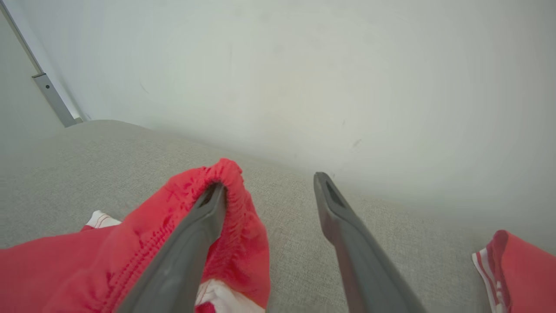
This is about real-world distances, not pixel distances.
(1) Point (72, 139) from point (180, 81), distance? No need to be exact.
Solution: About 233 mm.
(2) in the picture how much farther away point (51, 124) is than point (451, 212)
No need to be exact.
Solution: About 376 mm.
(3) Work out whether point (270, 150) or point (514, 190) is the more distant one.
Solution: Point (270, 150).
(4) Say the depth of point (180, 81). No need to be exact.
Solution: About 476 mm.
